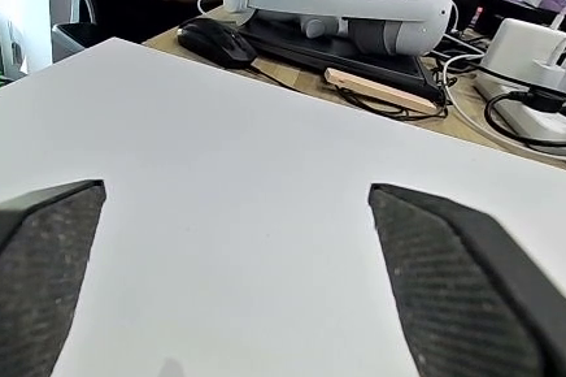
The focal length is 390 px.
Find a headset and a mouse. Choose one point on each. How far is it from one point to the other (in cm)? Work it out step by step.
Headset: pixel (388, 14), depth ≈ 46.5 cm
Mouse: pixel (209, 38), depth ≈ 46.7 cm
Offset in the image plane ≈ 21.4 cm
Depth offset = 46.7 - 46.5 = 0.2 cm
Total distance = √(offset in the image plane² + depth offset²) = √(21.4² + 0.2²) = 21.4 cm
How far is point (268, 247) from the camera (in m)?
0.22
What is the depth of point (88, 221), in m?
0.09
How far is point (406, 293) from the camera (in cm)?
7.9
